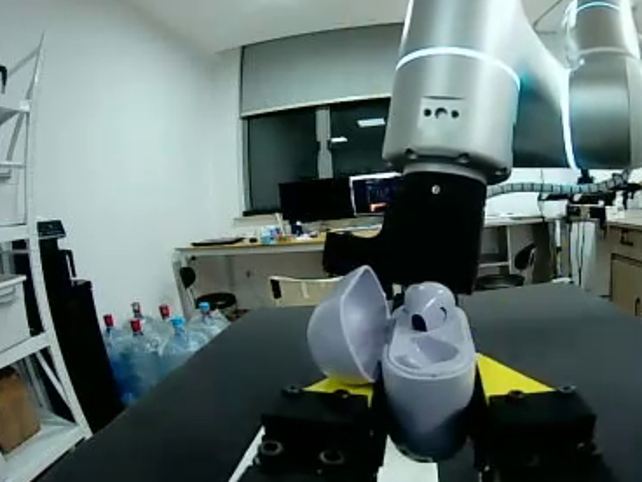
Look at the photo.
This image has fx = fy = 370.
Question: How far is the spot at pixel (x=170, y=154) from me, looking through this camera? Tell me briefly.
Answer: The z-distance from the camera to the spot at pixel (x=170, y=154) is 2.63 m.

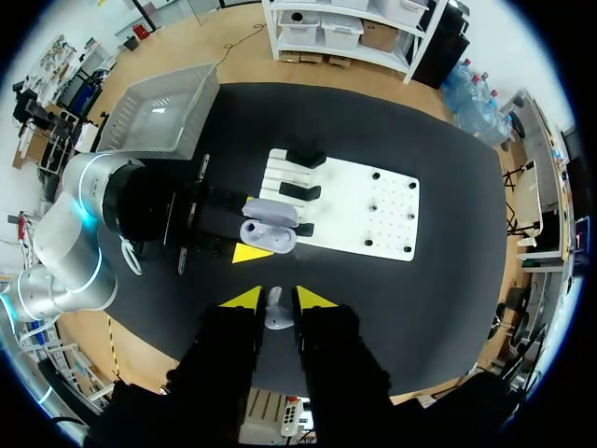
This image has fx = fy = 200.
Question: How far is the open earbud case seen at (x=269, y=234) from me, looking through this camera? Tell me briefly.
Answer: The z-distance from the camera to the open earbud case seen at (x=269, y=234) is 0.17 m.

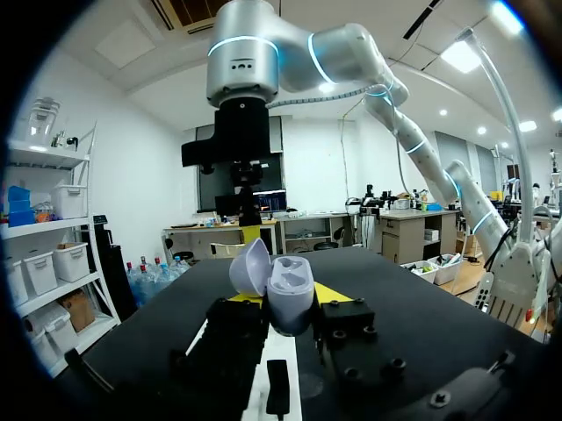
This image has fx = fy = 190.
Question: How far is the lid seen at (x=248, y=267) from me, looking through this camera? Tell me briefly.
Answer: The z-distance from the camera to the lid seen at (x=248, y=267) is 0.10 m.

